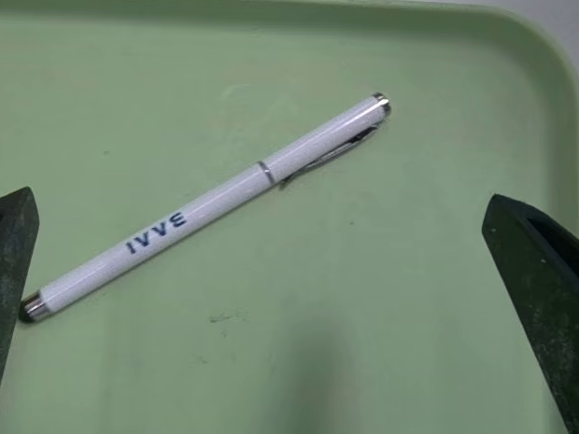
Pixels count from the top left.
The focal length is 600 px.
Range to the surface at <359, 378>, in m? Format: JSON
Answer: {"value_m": 0.193}
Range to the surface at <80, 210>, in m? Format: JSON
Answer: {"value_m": 0.195}
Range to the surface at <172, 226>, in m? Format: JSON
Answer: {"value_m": 0.189}
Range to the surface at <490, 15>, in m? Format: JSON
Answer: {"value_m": 0.212}
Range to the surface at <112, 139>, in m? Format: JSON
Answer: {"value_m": 0.201}
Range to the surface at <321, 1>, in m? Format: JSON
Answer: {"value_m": 0.208}
